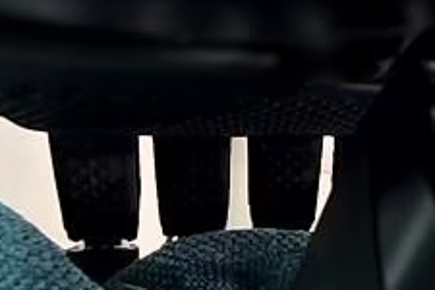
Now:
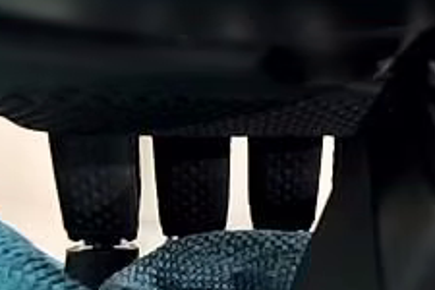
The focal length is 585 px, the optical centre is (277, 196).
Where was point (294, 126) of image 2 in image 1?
on the gripper
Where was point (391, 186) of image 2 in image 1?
on the gripper
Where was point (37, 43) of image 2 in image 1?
on the gripper
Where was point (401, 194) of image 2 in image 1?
on the gripper
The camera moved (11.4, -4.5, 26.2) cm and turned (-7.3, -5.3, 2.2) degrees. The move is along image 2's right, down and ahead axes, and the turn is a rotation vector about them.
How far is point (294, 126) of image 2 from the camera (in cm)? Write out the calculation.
In image 1: it moves with the camera, so can't triangulate
Depth ≈ 9.2 cm
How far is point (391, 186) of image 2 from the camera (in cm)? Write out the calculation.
In image 1: it moves with the camera, so can't triangulate
Depth ≈ 7.1 cm
